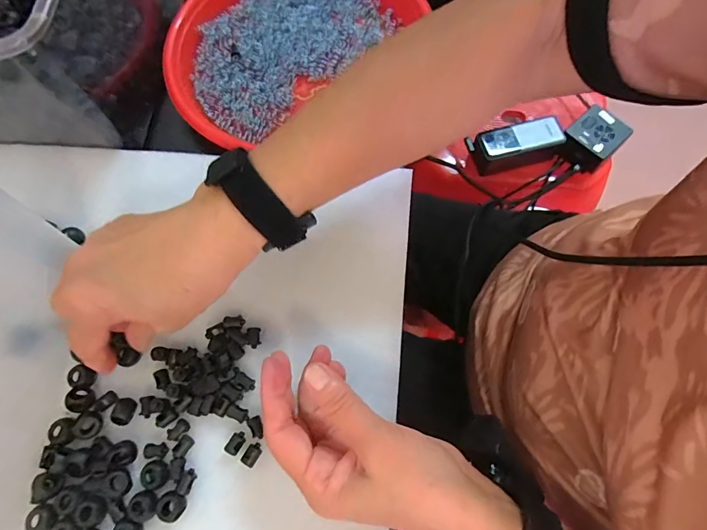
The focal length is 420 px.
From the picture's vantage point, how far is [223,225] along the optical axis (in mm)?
217

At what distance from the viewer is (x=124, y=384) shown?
29.6cm

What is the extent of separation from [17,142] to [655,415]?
0.50m

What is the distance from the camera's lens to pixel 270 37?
39.1cm

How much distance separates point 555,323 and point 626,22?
193 mm

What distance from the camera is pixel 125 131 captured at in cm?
34.5

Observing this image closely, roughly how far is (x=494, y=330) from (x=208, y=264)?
263 millimetres

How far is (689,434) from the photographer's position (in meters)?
0.20

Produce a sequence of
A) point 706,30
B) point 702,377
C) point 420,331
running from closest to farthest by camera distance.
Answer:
point 706,30
point 702,377
point 420,331

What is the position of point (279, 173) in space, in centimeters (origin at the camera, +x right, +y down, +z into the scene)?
(-3.9, -4.9, 22.0)

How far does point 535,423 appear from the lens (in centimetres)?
31.2

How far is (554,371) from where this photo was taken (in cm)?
29.9

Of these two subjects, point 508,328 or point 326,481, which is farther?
point 508,328

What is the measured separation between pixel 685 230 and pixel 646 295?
0.04 meters

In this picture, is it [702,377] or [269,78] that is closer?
[702,377]

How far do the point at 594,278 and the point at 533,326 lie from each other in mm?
55

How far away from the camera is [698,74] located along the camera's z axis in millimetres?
190

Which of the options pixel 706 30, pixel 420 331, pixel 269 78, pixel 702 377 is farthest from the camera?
pixel 420 331

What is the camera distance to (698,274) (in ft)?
0.70

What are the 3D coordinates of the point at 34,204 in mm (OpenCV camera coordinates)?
(-256, -49, 333)

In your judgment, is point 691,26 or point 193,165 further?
point 193,165

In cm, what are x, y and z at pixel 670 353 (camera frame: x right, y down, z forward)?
(17.0, 4.7, 22.3)
